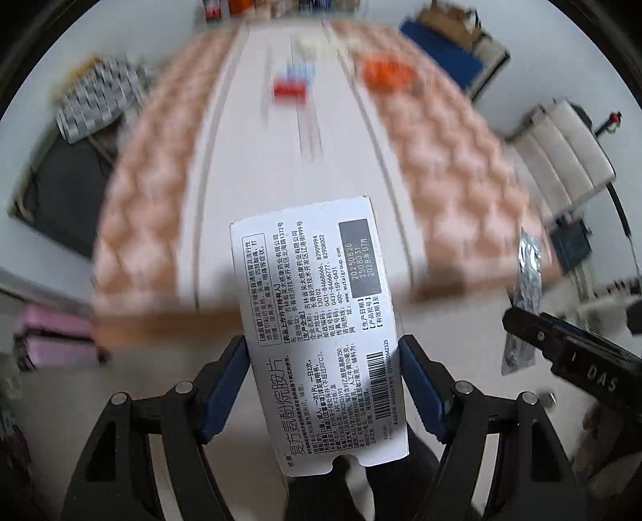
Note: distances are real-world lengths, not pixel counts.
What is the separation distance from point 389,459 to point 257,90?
1.722ft

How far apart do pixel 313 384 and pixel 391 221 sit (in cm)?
23.4

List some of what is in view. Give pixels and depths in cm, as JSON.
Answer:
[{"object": "table", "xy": [281, 168], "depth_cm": 30.3}, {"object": "orange bag", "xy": [385, 74], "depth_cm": 35.1}, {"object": "flattened white box", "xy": [317, 329], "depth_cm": 11.2}]

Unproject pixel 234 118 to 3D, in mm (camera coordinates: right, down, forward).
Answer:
(-146, -248, 329)

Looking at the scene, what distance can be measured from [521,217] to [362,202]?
39.5 centimetres

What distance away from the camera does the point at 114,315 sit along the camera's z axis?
23.7cm

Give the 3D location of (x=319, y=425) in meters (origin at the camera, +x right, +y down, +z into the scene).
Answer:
(-0.002, 0.080, 0.109)

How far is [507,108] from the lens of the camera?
1.148 meters

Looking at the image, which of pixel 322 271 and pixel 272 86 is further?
pixel 272 86

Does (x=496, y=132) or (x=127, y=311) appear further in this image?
(x=496, y=132)

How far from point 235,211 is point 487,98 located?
73.08 inches

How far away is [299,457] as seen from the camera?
0.350ft

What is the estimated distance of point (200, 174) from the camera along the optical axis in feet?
0.973

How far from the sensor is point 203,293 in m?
0.256

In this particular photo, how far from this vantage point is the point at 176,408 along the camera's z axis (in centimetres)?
6.2

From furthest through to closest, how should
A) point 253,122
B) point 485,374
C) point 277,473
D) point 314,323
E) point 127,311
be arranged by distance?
point 485,374 > point 277,473 > point 253,122 > point 127,311 > point 314,323

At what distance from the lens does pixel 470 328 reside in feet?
3.161

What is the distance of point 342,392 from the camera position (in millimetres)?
110
